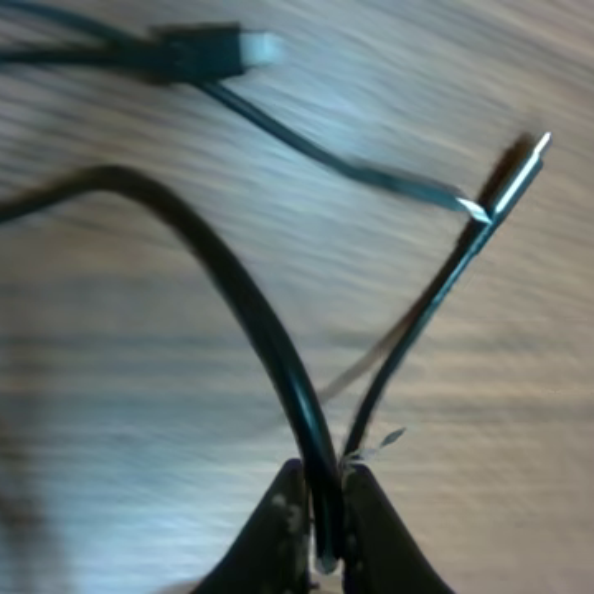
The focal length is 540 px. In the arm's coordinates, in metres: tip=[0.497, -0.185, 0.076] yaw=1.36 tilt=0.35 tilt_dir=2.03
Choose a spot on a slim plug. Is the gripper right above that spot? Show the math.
Slim plug: pixel (523, 172)
Going straight down, the gripper lands at: (258, 344)
Offset right in the picture: about 0.089 m
Offset up in the picture: about 0.054 m
Picture right, in the arm's axes = (cos(yaw), sin(yaw)) = (cos(1.36), sin(1.36)) = (0.209, 0.978)
Picture up, in the arm's axes = (-sin(yaw), cos(yaw)) = (-0.978, 0.209)
Move = offset right * picture right + offset up * picture up = 0.089 * (0.209, 0.978) + 0.054 * (-0.978, 0.209) = (-0.034, 0.098) m
Target = tip + move = (0.497, -0.185) + (-0.034, 0.098) = (0.463, -0.087) m
Length of the move = sqrt((-0.034)^2 + 0.098^2) = 0.104 m
Lined up (within 0.02 m)? 0.104 >= 0.02, so no
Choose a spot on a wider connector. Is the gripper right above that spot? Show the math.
Wider connector: pixel (213, 48)
Going straight down, the gripper lands at: (258, 344)
Offset right in the picture: about -0.011 m
Offset up in the picture: about 0.086 m
Picture right, in the arm's axes = (cos(yaw), sin(yaw)) = (cos(1.36), sin(1.36)) = (0.209, 0.978)
Picture up, in the arm's axes = (-sin(yaw), cos(yaw)) = (-0.978, 0.209)
Move = offset right * picture right + offset up * picture up = -0.011 * (0.209, 0.978) + 0.086 * (-0.978, 0.209) = (-0.086, 0.007) m
Target = tip + move = (0.497, -0.185) + (-0.086, 0.007) = (0.411, -0.178) m
Length of the move = sqrt((-0.086)^2 + 0.007^2) = 0.086 m
Lined up (within 0.02 m)? 0.086 >= 0.02, so no
